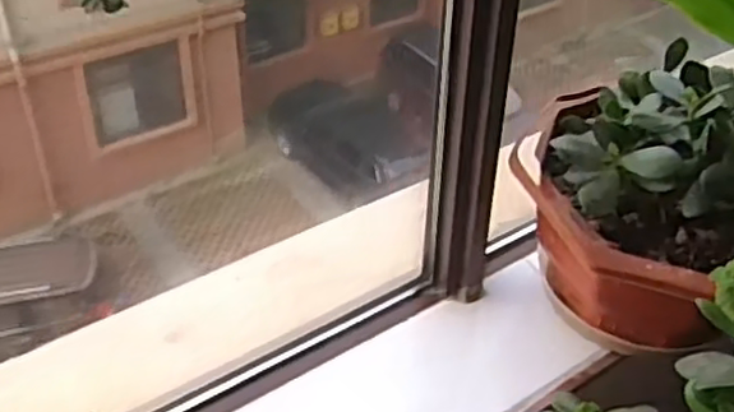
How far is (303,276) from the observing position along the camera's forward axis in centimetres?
88.4

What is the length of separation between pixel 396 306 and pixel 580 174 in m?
0.228

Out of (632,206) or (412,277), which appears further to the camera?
(412,277)

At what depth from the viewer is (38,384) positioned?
802 mm

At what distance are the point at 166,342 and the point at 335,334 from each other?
0.159 m

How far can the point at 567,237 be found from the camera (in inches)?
27.39

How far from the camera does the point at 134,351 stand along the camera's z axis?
83.8cm

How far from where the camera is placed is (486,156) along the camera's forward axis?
2.418 feet

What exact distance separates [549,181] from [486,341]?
22.1 cm

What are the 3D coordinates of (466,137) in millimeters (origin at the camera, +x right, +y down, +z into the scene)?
(84, -58, 720)

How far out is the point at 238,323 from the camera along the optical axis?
83.9cm

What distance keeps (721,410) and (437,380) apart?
38.9 centimetres

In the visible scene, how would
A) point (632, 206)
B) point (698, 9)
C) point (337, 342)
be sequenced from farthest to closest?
point (337, 342) → point (632, 206) → point (698, 9)

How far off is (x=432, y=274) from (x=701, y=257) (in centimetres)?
25.1

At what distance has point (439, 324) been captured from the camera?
85.7cm

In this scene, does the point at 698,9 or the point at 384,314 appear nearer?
the point at 698,9

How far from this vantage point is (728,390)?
537 mm

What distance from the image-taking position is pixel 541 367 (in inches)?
37.50

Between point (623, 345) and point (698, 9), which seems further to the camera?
point (623, 345)

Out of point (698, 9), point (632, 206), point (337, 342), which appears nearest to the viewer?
point (698, 9)

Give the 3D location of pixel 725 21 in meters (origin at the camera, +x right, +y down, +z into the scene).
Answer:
(0.269, -0.138, 0.618)

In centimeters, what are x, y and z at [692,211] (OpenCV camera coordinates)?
(26.6, 0.5, 68.7)
